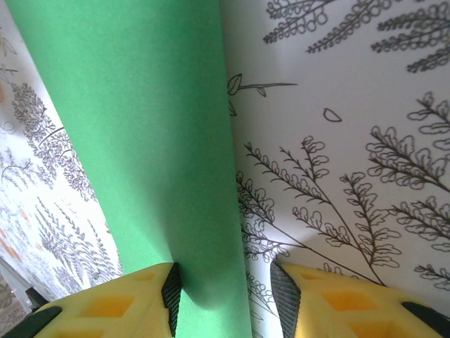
Relative to the jaws, the side-to-side position of the green sheet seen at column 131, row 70 is 0.024 m left.
In the gripper's own frame, the green sheet's up/down displacement from the approach line is 0.065 m up.
Seen from the camera, the green sheet lies at a depth of 0.066 m.
